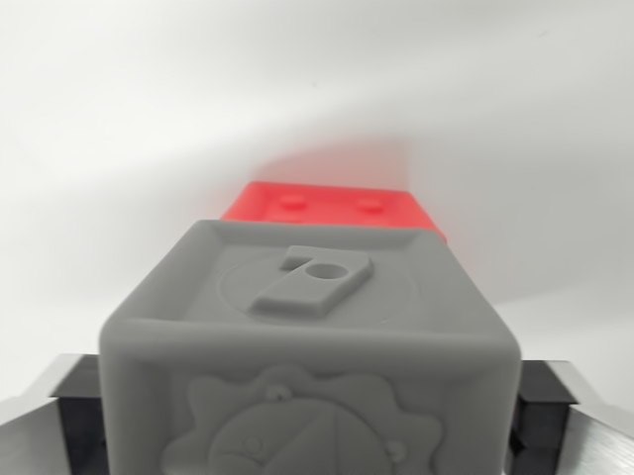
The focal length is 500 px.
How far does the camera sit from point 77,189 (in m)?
0.16

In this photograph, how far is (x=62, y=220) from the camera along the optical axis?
0.17 meters

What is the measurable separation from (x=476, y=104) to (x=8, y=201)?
0.502 ft

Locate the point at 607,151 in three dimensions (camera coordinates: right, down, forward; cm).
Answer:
(8.9, -2.7, 15.9)

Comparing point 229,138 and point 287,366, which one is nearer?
point 287,366

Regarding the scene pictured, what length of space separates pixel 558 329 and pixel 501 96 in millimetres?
83

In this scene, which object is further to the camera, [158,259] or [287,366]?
[158,259]

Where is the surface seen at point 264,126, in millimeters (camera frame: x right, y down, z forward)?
(-19, -35, 157)

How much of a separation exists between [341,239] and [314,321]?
0.03 metres

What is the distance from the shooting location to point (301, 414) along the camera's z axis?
0.226ft

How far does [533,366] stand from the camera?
0.10 meters

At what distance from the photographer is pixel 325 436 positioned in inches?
2.75

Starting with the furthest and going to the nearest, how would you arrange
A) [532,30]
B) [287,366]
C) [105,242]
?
[105,242] > [532,30] > [287,366]

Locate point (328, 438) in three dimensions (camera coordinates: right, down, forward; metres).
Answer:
(0.000, 0.028, 0.070)

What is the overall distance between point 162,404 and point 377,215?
0.09 metres

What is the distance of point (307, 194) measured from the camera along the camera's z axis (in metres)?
0.15

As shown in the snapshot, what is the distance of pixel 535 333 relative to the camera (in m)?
0.18

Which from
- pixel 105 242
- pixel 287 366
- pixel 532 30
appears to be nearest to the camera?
pixel 287 366

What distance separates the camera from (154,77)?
15.3 cm

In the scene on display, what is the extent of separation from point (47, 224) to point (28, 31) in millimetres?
60

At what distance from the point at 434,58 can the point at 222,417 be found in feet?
0.40

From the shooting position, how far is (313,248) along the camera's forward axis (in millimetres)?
96

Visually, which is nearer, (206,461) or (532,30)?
(206,461)
